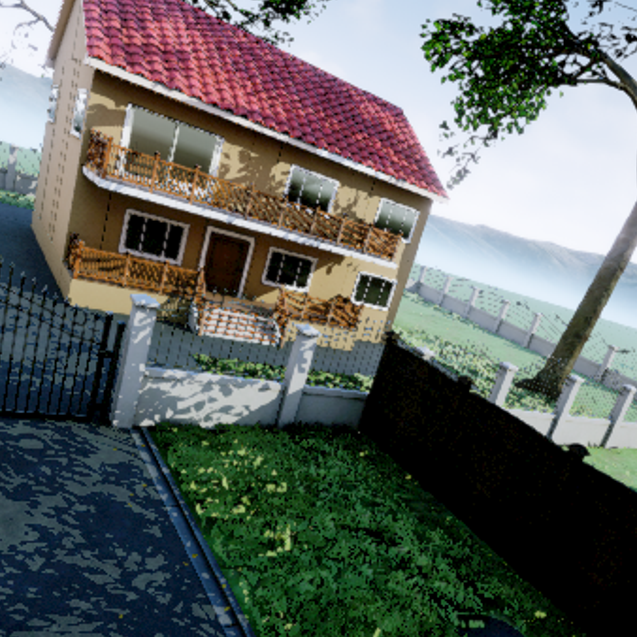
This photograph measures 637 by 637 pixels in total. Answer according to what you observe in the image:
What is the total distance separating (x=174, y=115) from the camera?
20.8 metres

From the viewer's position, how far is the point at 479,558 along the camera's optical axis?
390 inches

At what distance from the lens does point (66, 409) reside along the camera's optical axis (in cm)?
1218

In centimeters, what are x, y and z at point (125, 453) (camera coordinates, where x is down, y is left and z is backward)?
(245, 332, -1100)

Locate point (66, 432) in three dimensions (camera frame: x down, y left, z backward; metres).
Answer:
(2.10, 4.34, -11.19)

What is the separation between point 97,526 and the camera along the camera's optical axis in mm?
8652

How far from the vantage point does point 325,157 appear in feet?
75.0

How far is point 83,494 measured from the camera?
9372mm

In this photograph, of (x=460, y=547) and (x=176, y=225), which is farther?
(x=176, y=225)

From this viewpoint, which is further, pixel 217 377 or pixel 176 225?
pixel 176 225

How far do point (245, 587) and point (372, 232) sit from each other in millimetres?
15497

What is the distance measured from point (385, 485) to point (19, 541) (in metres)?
6.49

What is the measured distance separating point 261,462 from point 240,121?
13.1 metres

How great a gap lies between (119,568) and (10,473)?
105 inches

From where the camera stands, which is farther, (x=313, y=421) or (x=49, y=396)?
(x=313, y=421)

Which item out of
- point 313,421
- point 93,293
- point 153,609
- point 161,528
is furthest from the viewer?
point 93,293

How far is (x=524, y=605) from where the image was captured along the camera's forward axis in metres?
8.96

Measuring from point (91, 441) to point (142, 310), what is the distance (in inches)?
98.4

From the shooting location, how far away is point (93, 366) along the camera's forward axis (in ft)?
48.4

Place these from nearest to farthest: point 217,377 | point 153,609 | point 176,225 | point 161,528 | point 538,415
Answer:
point 153,609 < point 161,528 < point 217,377 < point 538,415 < point 176,225

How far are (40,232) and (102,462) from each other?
713 inches

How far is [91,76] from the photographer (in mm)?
19971

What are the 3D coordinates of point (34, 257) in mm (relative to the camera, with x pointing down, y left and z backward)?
(-1930, 9858, -23731)
